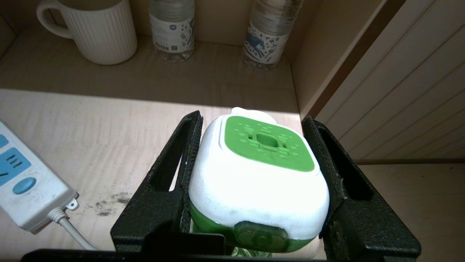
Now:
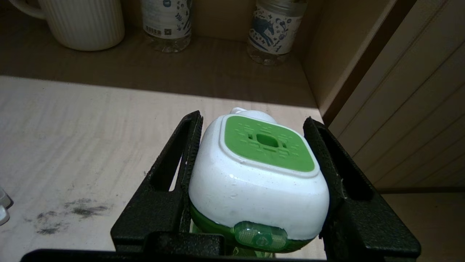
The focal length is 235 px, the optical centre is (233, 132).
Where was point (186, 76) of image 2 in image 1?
[190, 85]
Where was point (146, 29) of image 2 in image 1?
[156, 44]
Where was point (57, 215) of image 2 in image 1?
[108, 203]
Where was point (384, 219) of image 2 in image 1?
on the gripper
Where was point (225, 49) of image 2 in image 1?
[224, 55]
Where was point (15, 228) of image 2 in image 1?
[84, 211]
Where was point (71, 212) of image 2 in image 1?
[116, 201]
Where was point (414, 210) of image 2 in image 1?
[402, 181]
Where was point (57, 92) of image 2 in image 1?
[91, 106]
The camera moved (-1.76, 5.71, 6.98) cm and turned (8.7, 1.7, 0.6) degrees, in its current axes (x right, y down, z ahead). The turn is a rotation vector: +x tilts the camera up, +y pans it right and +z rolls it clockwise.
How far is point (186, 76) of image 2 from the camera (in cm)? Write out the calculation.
In image 1: (190, 85)
Lens distortion: small
Corrected for the turn = (190, 85) rotated by (-8.7, -1.7, -0.6) degrees = (183, 122)
Parallax in y = 122 - 76 = 46 px
Pixels from centre = 122 - 132 = -10 px
Depth = (focal length * move down - pixels from centre * move ahead) / parallax = (235 * 5.71 - (-10) * 6.98) / 46 = (1341.85 - (-69.8)) / 46 = 1411.65 / 46 = 30.7 cm
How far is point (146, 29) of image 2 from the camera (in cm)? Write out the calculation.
In image 1: (156, 44)
Lens distortion: small
Corrected for the turn = (156, 44) rotated by (-8.7, -1.7, -0.6) degrees = (151, 83)
Parallax in y = 83 - 29 = 54 px
Pixels from centre = 83 - 132 = -49 px
Depth = (focal length * move down - pixels from centre * move ahead) / parallax = (235 * 5.71 - (-49) * 6.98) / 54 = (1341.85 - (-342.02)) / 54 = 1683.87 / 54 = 31.2 cm
